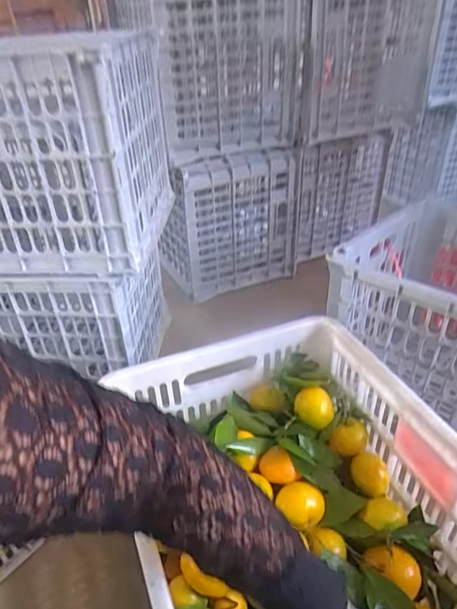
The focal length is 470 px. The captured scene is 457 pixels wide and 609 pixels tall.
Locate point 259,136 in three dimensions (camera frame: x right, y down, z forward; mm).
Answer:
(71, -397, 1166)

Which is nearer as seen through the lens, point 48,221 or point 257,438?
point 257,438

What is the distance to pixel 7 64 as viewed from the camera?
0.629m

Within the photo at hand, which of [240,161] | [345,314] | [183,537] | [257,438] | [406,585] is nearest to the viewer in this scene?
[183,537]

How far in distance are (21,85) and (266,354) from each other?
0.496 m

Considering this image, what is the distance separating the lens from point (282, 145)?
1.186m

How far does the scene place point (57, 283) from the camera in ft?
2.573

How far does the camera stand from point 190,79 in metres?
1.054

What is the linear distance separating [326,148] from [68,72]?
780mm

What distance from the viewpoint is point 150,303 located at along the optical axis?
3.461ft

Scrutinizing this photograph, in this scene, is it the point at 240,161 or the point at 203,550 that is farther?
the point at 240,161

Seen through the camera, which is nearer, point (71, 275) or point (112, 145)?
point (112, 145)

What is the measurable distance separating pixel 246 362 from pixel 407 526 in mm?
292

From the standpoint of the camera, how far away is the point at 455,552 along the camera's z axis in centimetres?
52.8

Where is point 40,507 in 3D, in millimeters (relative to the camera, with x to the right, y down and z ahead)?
(-86, 93, 202)

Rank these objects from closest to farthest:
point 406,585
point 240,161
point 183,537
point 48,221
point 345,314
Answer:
point 183,537 → point 406,585 → point 48,221 → point 345,314 → point 240,161

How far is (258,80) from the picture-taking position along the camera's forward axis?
1208mm

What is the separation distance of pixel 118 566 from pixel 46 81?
68.6 cm

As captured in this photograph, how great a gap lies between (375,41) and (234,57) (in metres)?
0.342

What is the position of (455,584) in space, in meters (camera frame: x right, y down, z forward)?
(0.262, 0.324, 0.530)

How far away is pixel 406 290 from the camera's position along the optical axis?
2.344ft

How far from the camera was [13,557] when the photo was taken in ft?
2.121

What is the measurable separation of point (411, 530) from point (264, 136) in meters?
0.975
